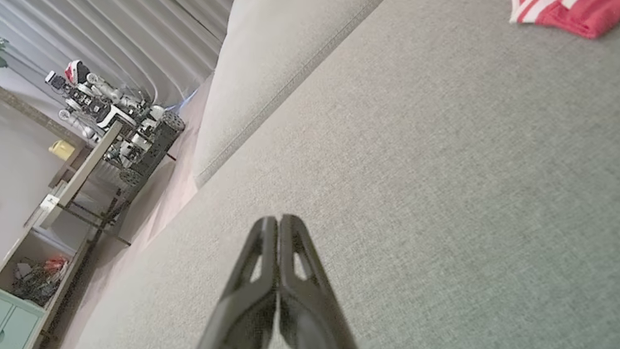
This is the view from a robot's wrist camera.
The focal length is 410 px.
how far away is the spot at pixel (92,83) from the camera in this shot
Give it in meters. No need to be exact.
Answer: 3.0
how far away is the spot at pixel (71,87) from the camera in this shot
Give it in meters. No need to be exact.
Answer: 2.9
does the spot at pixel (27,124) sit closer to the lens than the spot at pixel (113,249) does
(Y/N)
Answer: N
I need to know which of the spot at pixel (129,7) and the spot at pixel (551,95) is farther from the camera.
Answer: spot at pixel (129,7)
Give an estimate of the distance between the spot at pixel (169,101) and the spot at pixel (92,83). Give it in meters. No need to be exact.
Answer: 1.2
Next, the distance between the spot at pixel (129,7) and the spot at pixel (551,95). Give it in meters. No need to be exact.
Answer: 4.1
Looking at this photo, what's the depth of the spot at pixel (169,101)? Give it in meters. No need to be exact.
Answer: 4.1
